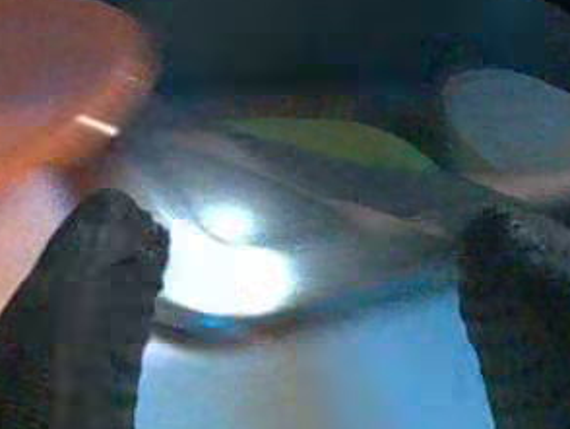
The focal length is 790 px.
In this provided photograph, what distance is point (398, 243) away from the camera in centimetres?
20.1

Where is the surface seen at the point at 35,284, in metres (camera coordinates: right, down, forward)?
(-0.026, 0.007, 0.080)

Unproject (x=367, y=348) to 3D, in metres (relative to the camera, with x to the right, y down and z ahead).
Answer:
(0.017, 0.029, 0.171)

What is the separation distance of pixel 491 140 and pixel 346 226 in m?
0.405

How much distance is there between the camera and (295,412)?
15.4cm

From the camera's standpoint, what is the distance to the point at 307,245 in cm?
19.6

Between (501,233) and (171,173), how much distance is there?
13.3cm

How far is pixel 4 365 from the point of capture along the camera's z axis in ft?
0.224

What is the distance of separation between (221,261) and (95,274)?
0.342ft

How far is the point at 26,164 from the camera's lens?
0.620 feet

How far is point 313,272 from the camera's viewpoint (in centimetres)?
18.7

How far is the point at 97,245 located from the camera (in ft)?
0.285

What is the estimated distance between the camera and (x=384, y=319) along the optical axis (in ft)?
0.588

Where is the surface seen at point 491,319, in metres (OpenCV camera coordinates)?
(0.024, 0.012, 0.093)

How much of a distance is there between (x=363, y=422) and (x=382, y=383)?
0.012m

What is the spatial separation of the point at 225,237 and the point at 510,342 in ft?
0.368

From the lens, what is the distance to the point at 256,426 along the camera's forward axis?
149 millimetres

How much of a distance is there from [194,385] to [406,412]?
0.042 m
